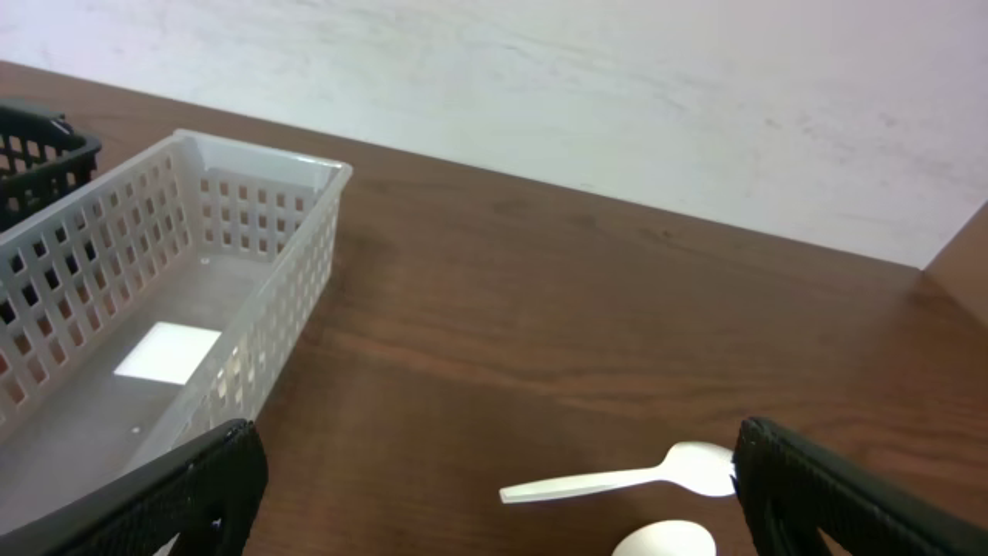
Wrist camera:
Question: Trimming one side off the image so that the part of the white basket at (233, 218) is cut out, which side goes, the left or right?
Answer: Left.

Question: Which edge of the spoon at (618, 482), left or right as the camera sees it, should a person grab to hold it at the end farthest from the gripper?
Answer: Right.

